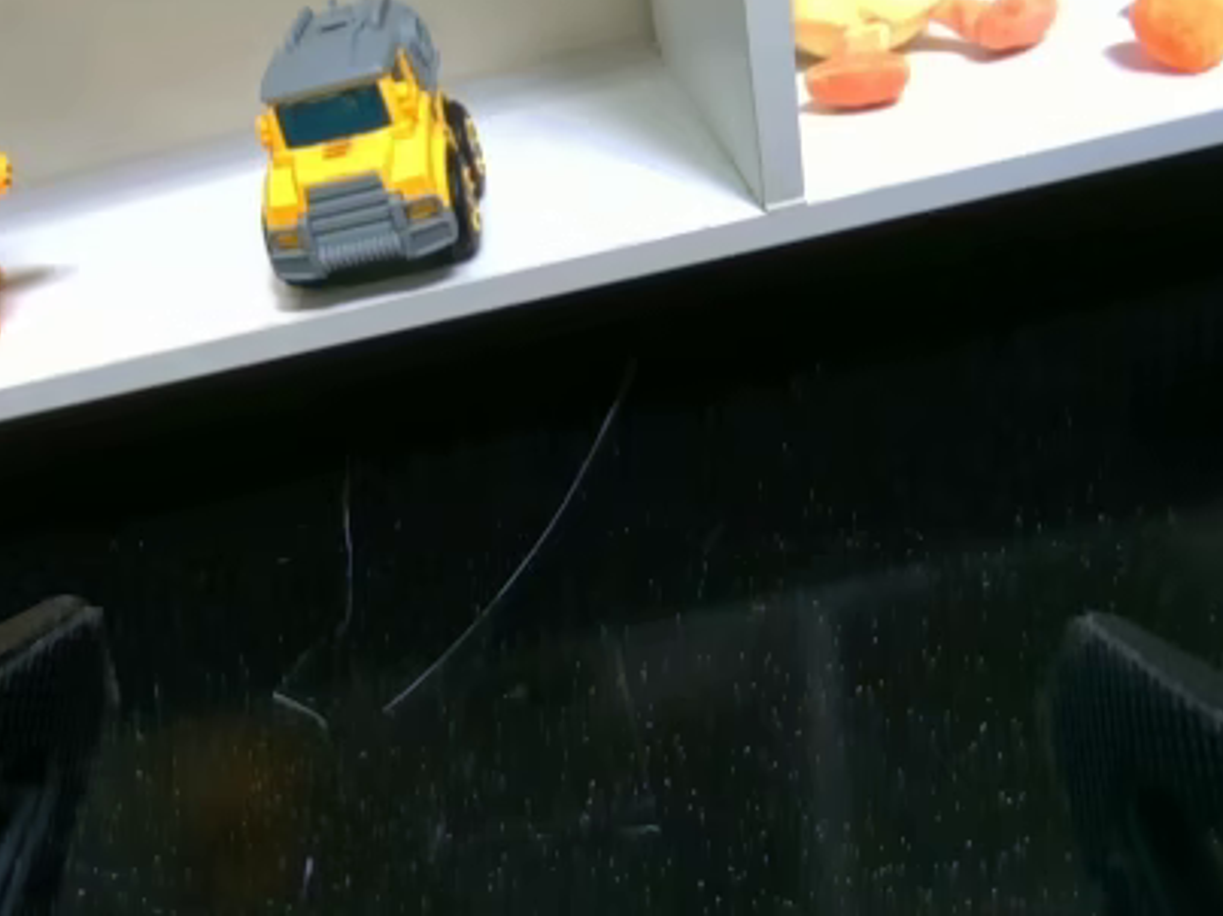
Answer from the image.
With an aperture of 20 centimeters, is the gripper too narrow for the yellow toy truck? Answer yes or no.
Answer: no
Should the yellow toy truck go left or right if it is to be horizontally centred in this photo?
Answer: right
